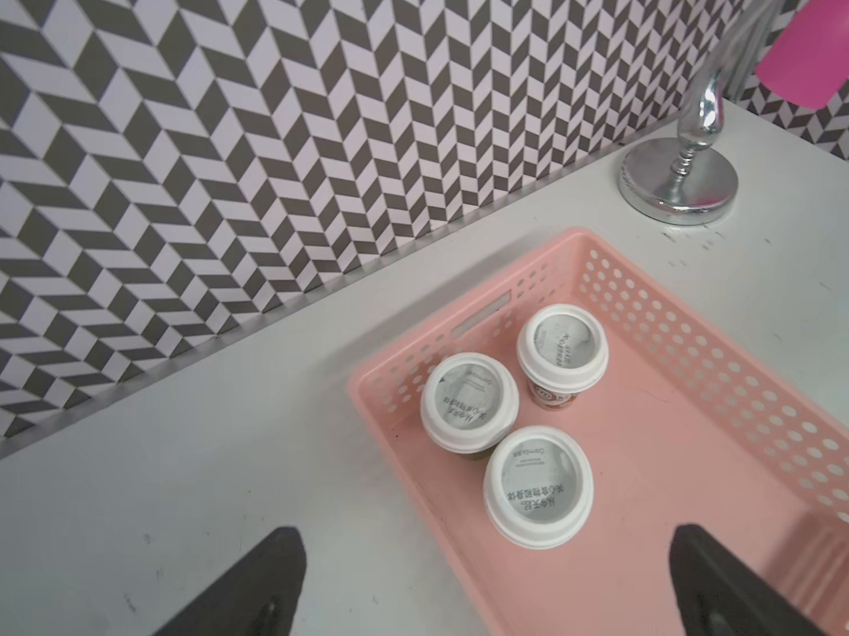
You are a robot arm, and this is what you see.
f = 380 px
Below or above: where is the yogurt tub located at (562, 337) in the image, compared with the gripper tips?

Above.

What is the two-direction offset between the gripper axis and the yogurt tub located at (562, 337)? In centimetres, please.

8 cm to the right, then 7 cm down.

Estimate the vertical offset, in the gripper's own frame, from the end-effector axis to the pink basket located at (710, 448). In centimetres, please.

16 cm down.

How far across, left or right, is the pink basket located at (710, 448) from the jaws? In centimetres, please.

21 cm to the right.

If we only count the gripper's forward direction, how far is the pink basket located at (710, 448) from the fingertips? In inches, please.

7 in.

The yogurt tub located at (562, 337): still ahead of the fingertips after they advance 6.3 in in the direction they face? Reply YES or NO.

YES.

